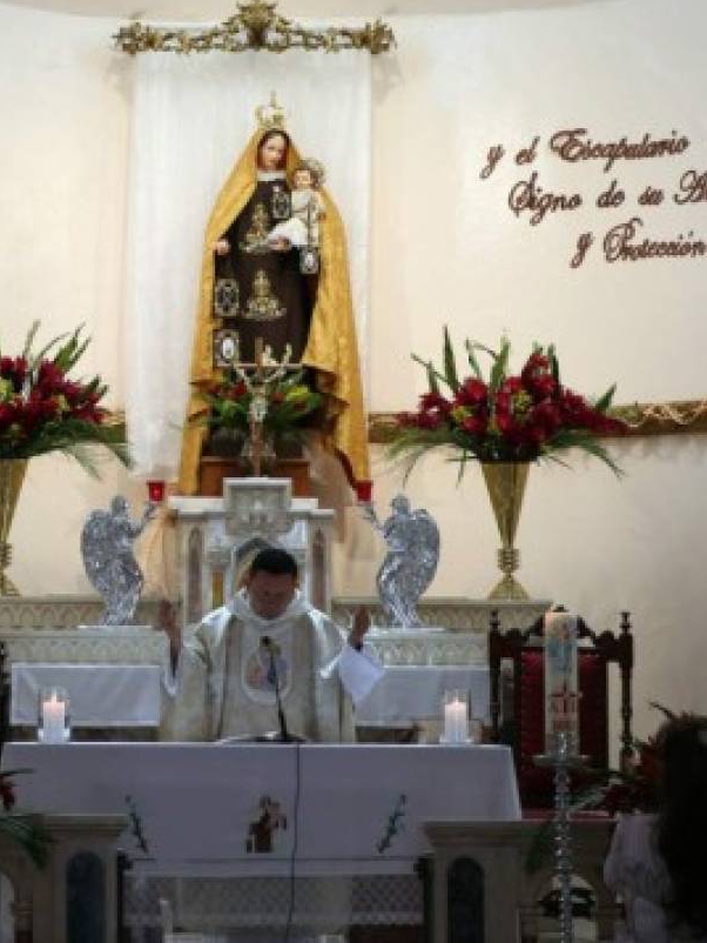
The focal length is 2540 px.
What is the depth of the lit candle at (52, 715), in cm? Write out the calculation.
Opposite edges: (55, 688), (55, 743)
True span ≈ 21.5 cm
Span in the image = 743 - 688 = 55 px
Distance from the camera = focal length × true span / span in the image = 2540 × 21.5 / 55 = 992.9 cm
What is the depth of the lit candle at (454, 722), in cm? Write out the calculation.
Opposite edges: (457, 693), (457, 744)
True span ≈ 19.8 cm
Span in the image = 744 - 693 = 51 px
Distance from the camera = focal length × true span / span in the image = 2540 × 19.8 / 51 = 986.1 cm
